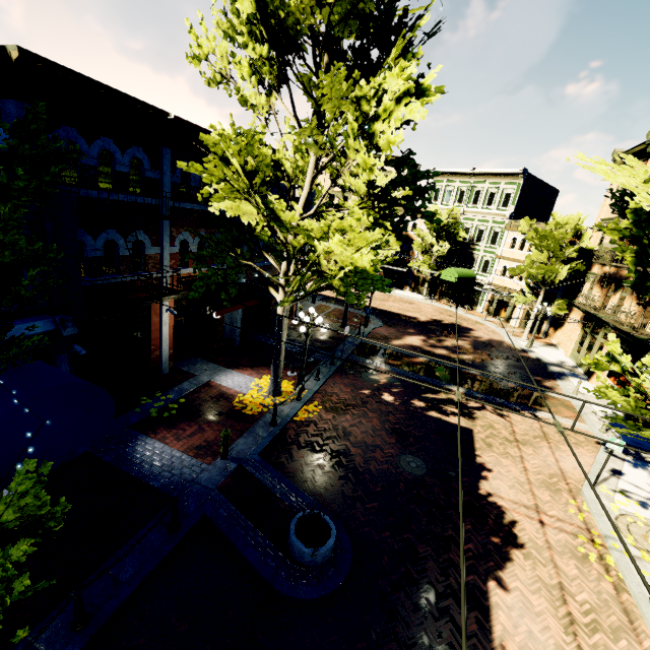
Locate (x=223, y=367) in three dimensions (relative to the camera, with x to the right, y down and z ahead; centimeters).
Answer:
(-458, 191, 1474)

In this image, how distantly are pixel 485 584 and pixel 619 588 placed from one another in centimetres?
347

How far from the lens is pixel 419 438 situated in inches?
482

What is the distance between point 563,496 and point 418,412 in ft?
17.5

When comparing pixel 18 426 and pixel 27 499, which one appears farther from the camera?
pixel 18 426

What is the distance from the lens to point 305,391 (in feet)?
45.4

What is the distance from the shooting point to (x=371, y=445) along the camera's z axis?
1139cm

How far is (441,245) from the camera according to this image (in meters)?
36.3

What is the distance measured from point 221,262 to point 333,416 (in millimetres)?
7086

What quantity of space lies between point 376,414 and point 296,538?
692cm

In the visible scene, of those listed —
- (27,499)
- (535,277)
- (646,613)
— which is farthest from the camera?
(535,277)

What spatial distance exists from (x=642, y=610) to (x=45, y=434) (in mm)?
12438

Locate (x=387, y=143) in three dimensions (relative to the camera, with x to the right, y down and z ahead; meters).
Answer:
(1.43, -4.14, 7.42)

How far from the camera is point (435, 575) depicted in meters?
7.39

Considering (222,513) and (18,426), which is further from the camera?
(222,513)

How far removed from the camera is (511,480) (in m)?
10.8

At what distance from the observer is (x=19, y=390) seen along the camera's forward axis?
14.6 feet

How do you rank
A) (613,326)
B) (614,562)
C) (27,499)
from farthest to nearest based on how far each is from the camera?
(613,326) > (614,562) > (27,499)

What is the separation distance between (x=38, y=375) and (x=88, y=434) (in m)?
1.23

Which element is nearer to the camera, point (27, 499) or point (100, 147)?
point (27, 499)

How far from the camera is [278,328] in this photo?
11.8m

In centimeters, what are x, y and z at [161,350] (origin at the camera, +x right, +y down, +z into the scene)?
(-651, 103, 1298)

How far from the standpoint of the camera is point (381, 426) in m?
12.6
